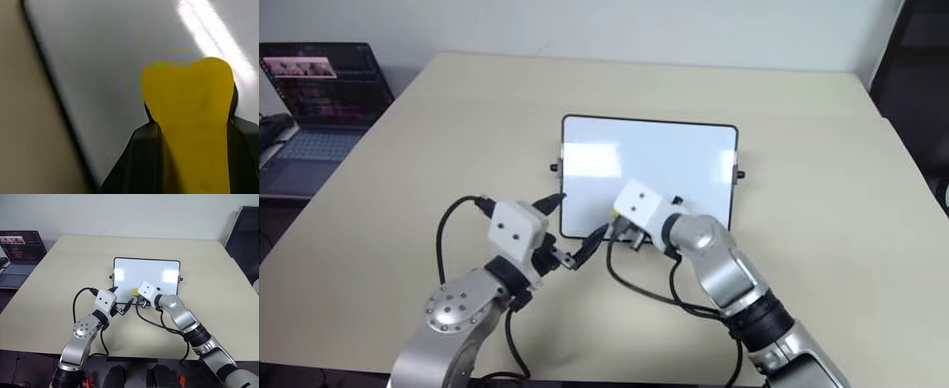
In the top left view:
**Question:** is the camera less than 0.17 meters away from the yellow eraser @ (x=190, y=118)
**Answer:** Yes.

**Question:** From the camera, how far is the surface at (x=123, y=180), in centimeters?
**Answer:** 7 centimeters.

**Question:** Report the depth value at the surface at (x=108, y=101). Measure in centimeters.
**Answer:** 12 centimeters.

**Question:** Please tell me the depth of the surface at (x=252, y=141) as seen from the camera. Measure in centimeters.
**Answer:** 7 centimeters.

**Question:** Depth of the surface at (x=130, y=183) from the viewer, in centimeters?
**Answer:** 7 centimeters.

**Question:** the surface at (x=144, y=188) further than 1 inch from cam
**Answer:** Yes.

